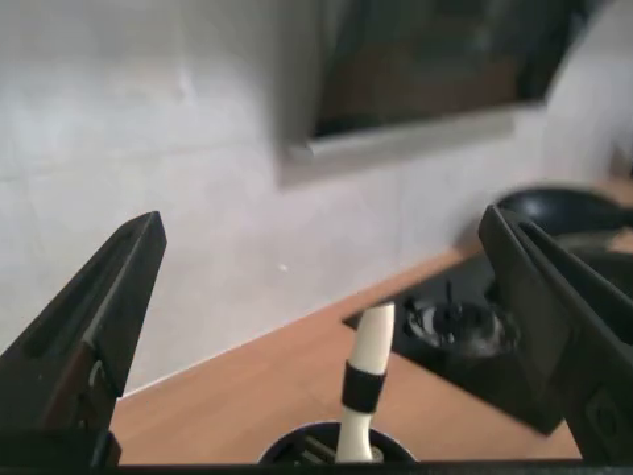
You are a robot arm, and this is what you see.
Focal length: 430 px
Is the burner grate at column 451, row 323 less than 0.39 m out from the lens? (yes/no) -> No.
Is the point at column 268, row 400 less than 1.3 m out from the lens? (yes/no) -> Yes.
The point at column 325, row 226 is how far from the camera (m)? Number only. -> 0.899
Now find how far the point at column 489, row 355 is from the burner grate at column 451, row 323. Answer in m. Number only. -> 0.090
